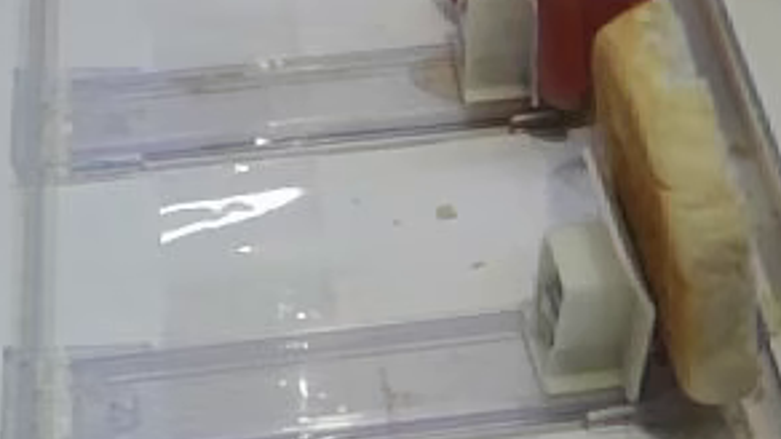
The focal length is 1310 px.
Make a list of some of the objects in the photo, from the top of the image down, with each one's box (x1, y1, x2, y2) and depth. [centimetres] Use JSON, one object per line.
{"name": "bread slice", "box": [594, 0, 760, 404], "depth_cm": 25.4}
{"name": "white plastic block", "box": [530, 150, 655, 402], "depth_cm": 29.5}

